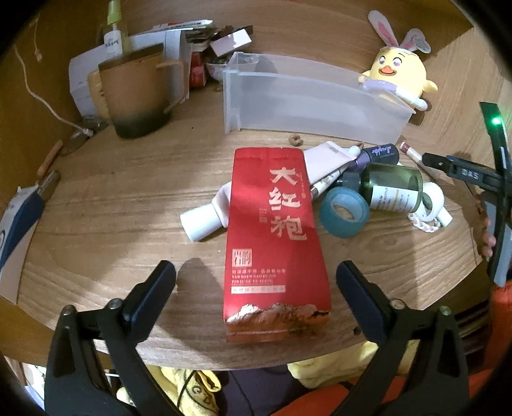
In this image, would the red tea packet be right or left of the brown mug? Right
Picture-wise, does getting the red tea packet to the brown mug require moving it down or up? Up
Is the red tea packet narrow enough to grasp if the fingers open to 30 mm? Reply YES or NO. NO
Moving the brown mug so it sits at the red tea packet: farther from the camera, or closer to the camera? Closer
